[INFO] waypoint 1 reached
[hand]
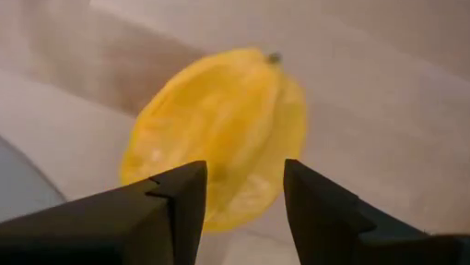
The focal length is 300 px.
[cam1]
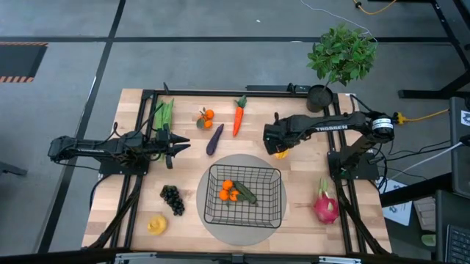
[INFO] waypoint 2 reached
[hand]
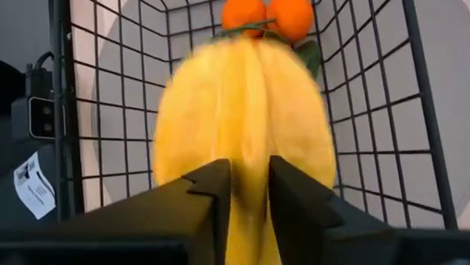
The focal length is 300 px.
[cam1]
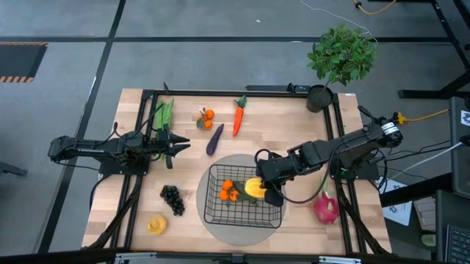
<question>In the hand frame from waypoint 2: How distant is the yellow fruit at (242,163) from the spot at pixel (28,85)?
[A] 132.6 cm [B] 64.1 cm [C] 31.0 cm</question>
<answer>C</answer>
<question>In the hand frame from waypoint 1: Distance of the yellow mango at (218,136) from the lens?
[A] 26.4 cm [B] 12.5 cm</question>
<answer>B</answer>
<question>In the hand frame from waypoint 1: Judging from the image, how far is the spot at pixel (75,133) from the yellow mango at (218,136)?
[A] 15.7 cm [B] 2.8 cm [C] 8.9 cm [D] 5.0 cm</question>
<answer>C</answer>
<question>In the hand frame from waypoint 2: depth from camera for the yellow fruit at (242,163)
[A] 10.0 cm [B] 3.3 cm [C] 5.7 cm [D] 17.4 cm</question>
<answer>A</answer>
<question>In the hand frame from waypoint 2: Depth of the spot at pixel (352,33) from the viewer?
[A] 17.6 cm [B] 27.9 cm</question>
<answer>B</answer>
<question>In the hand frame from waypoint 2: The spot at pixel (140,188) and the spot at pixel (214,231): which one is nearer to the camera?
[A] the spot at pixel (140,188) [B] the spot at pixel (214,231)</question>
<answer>B</answer>
